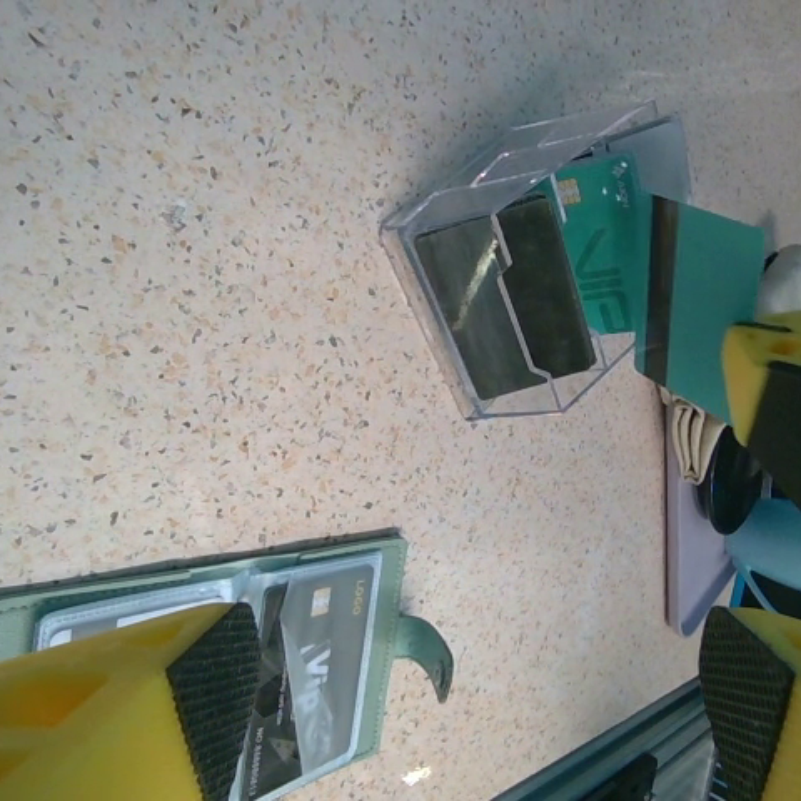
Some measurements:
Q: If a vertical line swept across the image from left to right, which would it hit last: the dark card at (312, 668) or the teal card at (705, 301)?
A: the teal card
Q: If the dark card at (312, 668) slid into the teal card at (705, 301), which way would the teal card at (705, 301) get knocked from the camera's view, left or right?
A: right
